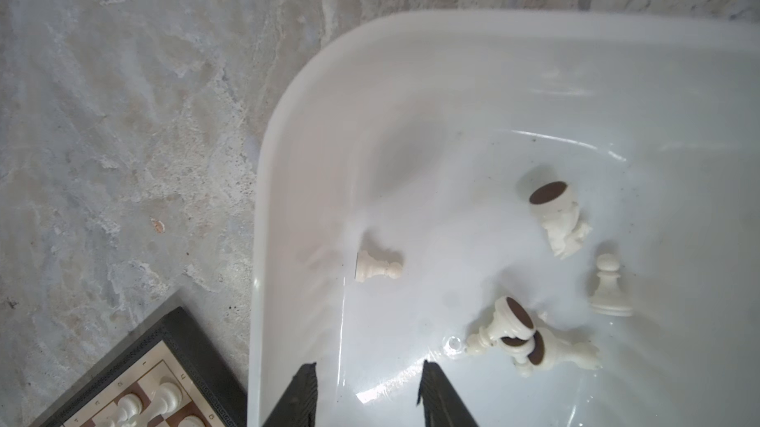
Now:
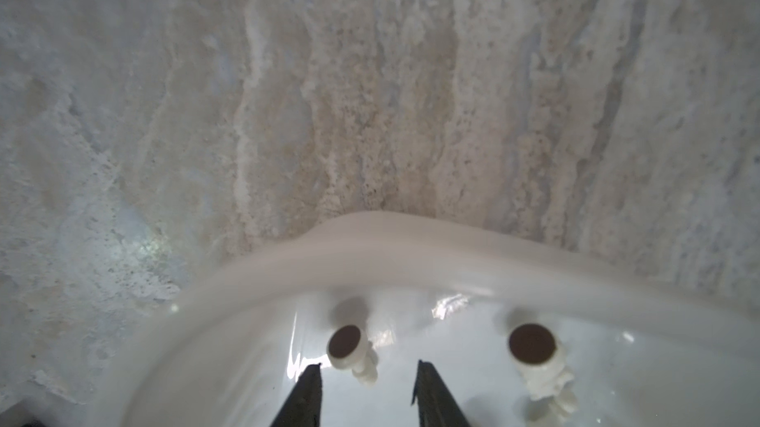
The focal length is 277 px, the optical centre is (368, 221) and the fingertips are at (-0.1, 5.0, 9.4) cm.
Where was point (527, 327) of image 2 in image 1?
[547, 185]
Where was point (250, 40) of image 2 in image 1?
[324, 13]
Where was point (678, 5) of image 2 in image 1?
out of view
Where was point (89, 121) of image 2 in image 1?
[232, 83]
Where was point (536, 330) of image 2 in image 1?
[551, 184]
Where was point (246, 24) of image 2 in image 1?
[322, 4]
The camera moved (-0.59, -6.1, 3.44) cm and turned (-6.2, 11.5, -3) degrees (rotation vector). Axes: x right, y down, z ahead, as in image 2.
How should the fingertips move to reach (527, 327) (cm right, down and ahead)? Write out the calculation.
Same point in image 1: (547, 185)
Lens distortion: small
Without the rotation = (547, 185) rotated by (6.2, -11.5, 3) degrees = (481, 166)
Parallax in y = 166 − 327 = -161 px
Pixels from centre = 166 − 221 = -55 px
Depth = (focal length × move down − pixels from centre × move ahead) ÷ parallax = (277 × (-6.1) − (-55) × 3.44) ÷ (-161) = (-1689.7 − (-189.2)) ÷ (-161) = -1500.5 ÷ (-161) = 9.3 cm
Right of the camera ≈ 5.4 cm
Down from the camera ≈ 3.3 cm
Offset = (right, down, depth) − fingertips = (5.4, 3.3, 9.3) − (-0.1, 5.0, 9.4) = (5.5, -1.7, -0.1) cm
If I closed now, would that point be between the fingertips? no
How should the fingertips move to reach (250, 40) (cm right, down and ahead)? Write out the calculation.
Same point in image 1: (324, 13)
Lens distortion: small, but non-square pixels can throw off triangulation
Depth by eye ≈ 8.7 cm
Right of the camera ≈ -3.7 cm
Down from the camera ≈ -5.3 cm
Offset = (right, down, depth) − fingertips = (-3.7, -5.3, 8.7) − (-0.1, 5.0, 9.4) = (-3.6, -10.3, -0.7) cm
If I closed now, would that point be between the fingertips? no
